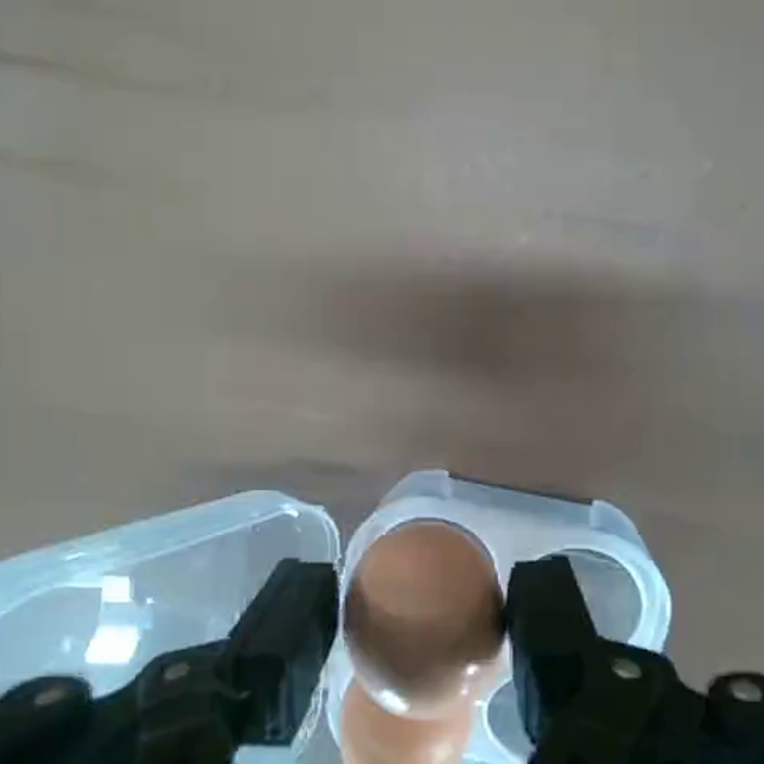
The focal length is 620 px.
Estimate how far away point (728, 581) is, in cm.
22.1
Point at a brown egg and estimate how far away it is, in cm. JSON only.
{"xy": [376, 736], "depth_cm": 18.3}
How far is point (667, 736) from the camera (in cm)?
8.3
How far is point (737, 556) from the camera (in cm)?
21.8
